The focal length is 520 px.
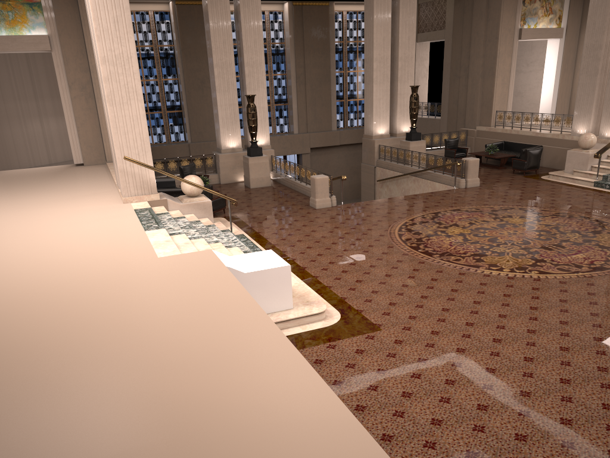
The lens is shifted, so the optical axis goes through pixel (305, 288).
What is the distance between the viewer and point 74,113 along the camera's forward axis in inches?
615

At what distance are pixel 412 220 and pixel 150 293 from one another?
779 cm

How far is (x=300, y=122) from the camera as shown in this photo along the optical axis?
25.3 meters

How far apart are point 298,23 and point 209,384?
23292 mm

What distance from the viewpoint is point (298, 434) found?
11.9ft

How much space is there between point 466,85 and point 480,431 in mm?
19684

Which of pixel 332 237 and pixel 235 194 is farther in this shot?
pixel 235 194

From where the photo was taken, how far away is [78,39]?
1505 centimetres

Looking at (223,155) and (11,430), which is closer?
(11,430)

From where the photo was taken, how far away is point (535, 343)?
6628 mm

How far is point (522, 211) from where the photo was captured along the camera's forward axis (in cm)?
1275

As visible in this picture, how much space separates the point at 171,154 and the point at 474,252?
16890 millimetres

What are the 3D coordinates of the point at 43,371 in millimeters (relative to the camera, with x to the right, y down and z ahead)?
(-2280, 712, 4570)

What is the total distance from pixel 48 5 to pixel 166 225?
373 inches

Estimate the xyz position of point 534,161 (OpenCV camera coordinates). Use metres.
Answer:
(7.25, -4.05, 16.60)

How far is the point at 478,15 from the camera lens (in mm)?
20015

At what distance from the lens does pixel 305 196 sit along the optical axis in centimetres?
1532

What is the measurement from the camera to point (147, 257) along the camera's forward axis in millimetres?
7440

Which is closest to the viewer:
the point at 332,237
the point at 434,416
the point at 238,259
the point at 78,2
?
the point at 434,416

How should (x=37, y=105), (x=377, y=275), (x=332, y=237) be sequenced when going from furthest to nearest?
(x=37, y=105)
(x=332, y=237)
(x=377, y=275)

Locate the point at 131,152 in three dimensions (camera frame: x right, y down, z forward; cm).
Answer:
(-351, -275, 1059)

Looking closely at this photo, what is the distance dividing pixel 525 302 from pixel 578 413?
2.78 m

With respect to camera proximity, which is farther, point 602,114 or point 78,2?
point 602,114
